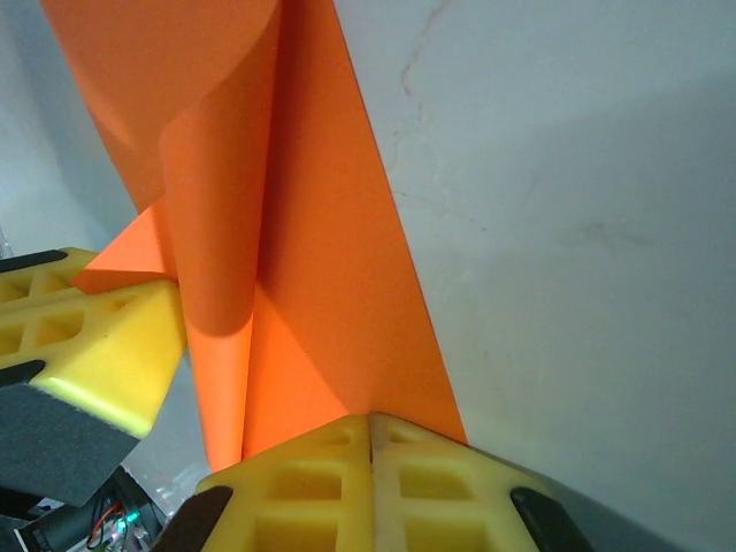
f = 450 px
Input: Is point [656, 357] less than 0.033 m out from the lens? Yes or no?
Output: no
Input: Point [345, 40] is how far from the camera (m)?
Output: approx. 0.062 m
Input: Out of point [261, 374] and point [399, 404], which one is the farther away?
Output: point [261, 374]
